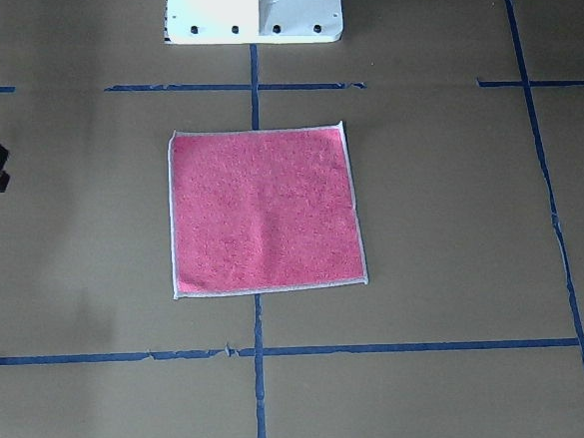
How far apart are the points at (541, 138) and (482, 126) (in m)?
0.086
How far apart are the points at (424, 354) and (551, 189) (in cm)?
31.0
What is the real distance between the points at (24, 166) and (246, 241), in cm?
31.8
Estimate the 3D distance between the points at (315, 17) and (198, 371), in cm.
56.3
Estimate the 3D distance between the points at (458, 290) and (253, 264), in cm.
26.5
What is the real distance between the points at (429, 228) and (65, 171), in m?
0.493
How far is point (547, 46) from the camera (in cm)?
106.1
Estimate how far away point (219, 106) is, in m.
0.976
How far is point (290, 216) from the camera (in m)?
0.914
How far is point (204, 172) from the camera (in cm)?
93.4
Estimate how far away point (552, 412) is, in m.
0.819
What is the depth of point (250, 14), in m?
1.008
